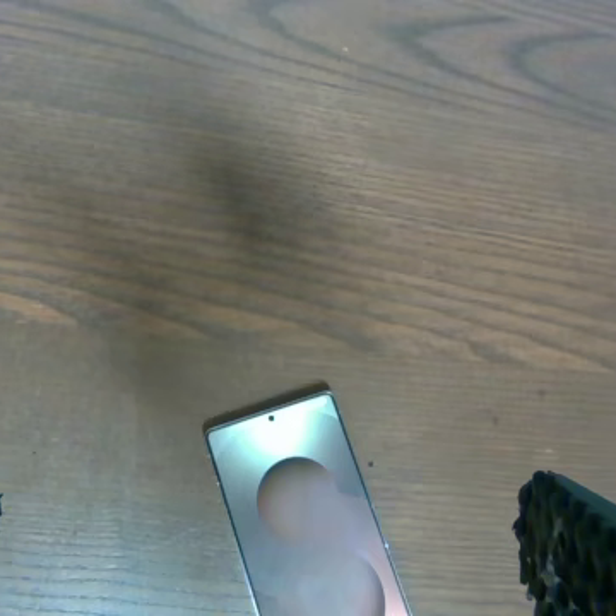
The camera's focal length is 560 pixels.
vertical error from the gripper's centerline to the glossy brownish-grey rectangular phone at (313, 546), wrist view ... Down 168 millimetres.
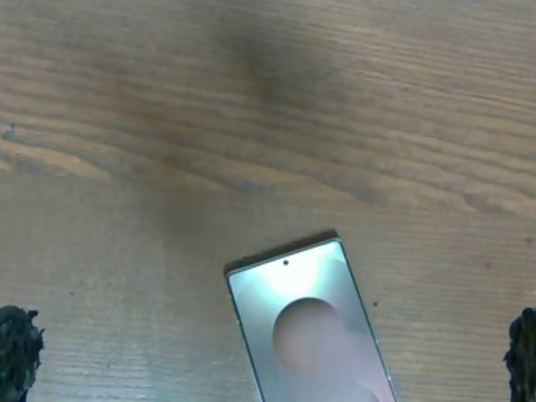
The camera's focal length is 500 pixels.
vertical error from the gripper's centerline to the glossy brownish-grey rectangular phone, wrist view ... Down 168 millimetres.
